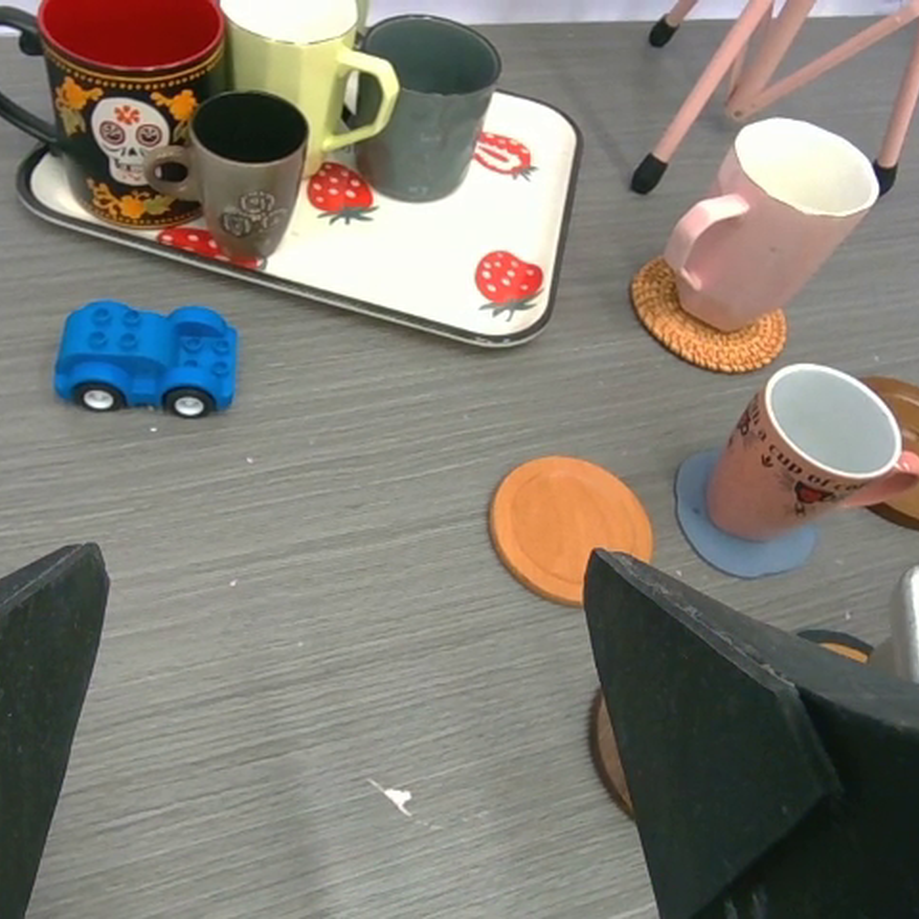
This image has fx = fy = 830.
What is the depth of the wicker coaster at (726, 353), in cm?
53.6
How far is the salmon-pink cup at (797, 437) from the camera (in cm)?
40.9
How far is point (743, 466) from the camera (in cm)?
41.9
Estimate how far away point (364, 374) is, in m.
0.49
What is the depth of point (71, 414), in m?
0.45
